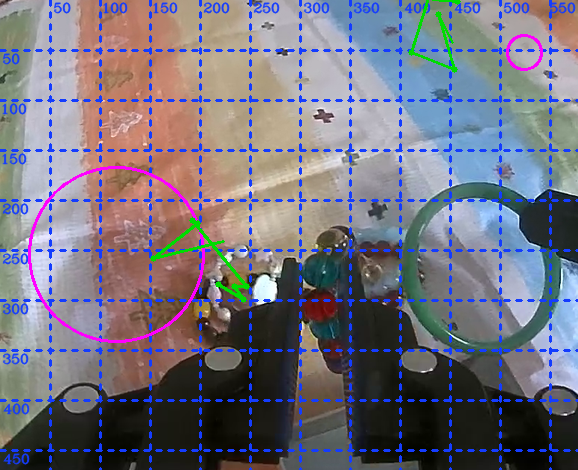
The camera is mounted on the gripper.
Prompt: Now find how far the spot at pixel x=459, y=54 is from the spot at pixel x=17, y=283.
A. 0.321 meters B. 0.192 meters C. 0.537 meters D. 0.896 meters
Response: C

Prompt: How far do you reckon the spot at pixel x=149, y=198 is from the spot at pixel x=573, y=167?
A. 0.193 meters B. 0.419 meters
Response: B

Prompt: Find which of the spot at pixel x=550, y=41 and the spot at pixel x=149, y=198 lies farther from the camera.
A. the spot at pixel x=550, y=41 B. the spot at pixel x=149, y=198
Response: A

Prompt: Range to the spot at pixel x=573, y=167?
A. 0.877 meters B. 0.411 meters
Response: B

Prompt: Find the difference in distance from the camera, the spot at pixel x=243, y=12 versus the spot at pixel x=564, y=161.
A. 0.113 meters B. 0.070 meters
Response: A

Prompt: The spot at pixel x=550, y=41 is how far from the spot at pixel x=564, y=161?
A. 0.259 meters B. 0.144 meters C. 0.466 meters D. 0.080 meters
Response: A

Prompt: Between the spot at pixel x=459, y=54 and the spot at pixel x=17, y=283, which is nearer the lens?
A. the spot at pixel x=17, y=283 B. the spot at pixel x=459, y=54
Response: A

